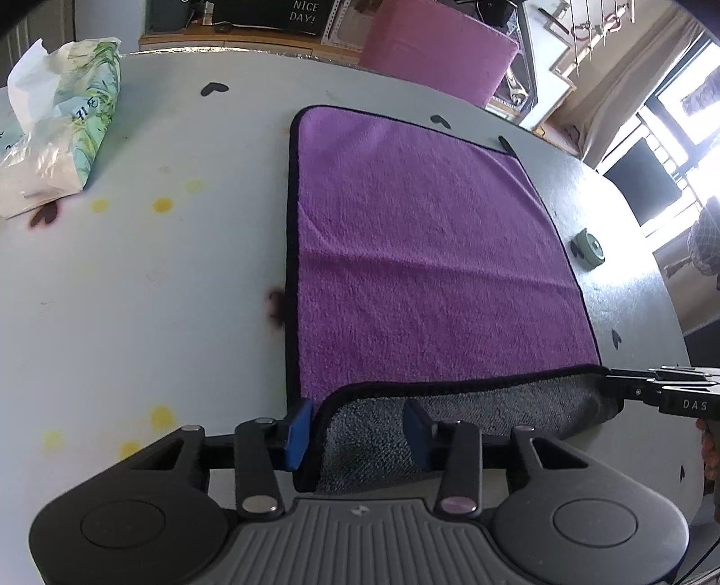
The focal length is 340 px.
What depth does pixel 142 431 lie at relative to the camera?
0.142m

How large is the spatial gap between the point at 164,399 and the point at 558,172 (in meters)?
0.573

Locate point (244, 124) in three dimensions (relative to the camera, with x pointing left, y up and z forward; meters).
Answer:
(0.099, 0.177, 0.241)

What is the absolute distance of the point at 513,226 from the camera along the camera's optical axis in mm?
298

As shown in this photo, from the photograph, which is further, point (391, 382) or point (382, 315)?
point (382, 315)

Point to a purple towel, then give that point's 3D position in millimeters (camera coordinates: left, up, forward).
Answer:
(419, 252), at (-45, 55, 239)

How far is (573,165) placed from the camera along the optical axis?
46.8 centimetres

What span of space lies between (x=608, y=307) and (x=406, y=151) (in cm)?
30.0

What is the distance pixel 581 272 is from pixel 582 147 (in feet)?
9.227

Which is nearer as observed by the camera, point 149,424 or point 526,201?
point 149,424

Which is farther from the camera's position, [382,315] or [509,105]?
[509,105]

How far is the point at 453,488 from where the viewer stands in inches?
2.60

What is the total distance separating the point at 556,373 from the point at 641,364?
229 mm

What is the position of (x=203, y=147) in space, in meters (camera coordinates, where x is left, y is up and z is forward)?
(0.123, 0.143, 0.218)

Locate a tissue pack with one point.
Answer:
(58, 144)

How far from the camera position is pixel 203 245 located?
0.626ft

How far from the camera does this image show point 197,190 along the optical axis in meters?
0.203

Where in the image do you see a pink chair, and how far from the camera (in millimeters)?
(432,49), 1201 millimeters

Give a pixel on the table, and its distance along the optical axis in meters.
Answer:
[134, 293], 0.165 meters

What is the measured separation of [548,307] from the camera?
272 mm

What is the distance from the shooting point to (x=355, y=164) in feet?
0.837
